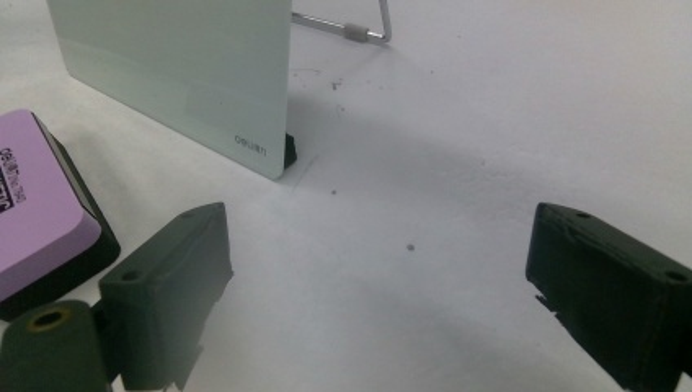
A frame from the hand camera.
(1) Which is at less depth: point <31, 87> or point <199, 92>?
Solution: Point <199, 92>
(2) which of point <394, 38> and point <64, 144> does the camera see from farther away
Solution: Point <394, 38>
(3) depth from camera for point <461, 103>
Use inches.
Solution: 8.3 inches
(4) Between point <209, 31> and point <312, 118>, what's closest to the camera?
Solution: Point <209, 31>
